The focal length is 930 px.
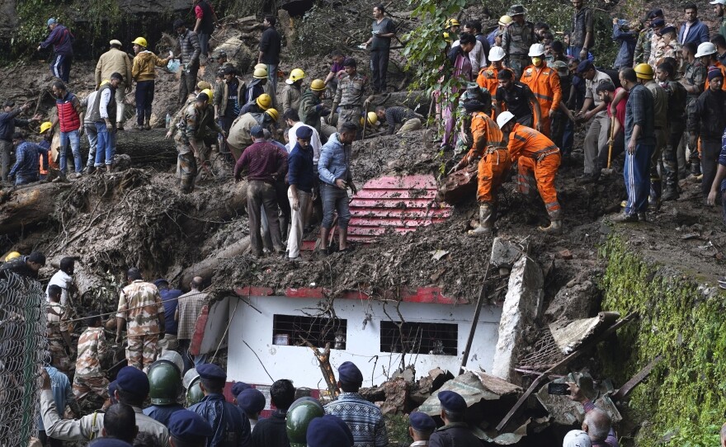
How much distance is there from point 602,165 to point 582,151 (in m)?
1.41

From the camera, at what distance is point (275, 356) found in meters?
13.1

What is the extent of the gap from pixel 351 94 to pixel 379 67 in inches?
120

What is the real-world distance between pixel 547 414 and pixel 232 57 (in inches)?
630

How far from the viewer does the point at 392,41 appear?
23781 millimetres

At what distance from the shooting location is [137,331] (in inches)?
507

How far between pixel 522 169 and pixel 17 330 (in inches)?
331

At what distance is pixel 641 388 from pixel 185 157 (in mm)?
10238

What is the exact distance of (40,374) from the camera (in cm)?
645

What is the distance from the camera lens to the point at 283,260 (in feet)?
44.4

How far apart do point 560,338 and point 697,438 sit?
9.89 ft

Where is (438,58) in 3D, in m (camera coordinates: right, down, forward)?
(1.20, -2.62, 14.71)

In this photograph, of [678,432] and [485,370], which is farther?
[485,370]

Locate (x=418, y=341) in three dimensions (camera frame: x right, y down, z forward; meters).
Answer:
(0.74, 1.56, 12.34)

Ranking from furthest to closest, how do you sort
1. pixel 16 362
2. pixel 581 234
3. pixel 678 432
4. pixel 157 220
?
pixel 157 220 → pixel 581 234 → pixel 678 432 → pixel 16 362

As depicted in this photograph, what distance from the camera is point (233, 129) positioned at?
16.0 m

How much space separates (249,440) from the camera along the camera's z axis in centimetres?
737

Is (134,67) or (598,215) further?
(134,67)

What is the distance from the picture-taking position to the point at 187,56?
70.4 ft

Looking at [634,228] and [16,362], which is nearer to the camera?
[16,362]

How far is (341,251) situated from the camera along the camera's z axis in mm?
13508

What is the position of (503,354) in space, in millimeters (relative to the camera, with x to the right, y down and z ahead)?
(1629, 1515, 10758)

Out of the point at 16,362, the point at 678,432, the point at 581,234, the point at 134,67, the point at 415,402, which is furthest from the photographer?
the point at 134,67
